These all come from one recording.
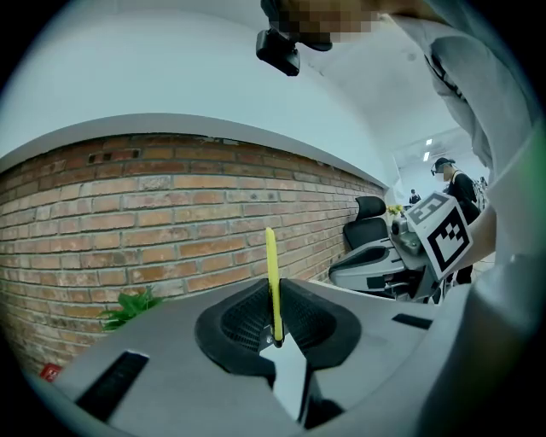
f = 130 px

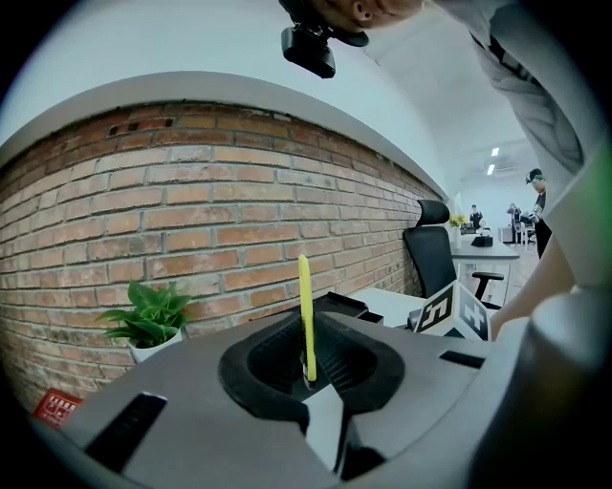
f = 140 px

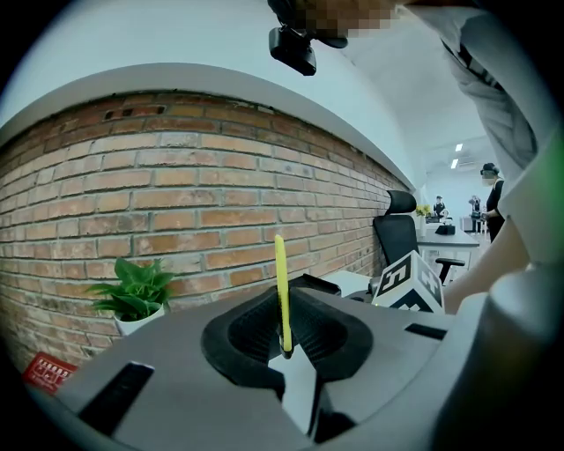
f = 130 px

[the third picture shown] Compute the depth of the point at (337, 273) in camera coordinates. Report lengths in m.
around 0.600m
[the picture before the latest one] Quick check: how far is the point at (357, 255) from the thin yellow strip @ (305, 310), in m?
around 0.555m
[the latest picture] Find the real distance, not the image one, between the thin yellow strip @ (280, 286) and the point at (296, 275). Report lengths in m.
around 0.417m
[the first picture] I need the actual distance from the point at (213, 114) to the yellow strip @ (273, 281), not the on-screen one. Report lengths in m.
around 0.494m
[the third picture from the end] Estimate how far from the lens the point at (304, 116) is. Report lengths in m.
around 0.596m
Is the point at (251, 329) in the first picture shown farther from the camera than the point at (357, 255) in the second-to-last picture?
no
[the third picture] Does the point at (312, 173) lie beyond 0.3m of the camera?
yes
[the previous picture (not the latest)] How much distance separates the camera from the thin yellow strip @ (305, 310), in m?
around 0.103m
